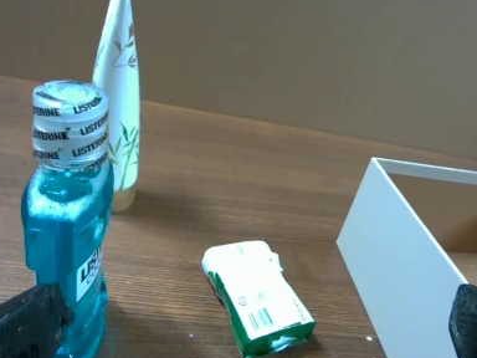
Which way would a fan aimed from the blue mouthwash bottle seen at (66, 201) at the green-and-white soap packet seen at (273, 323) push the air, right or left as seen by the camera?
Right.
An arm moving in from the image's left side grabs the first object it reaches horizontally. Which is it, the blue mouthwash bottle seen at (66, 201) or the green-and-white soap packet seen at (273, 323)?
The blue mouthwash bottle.
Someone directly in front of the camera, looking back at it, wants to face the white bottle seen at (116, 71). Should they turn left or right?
Right.
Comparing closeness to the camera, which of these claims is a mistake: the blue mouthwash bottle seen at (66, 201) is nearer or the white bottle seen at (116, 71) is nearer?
The white bottle is nearer.
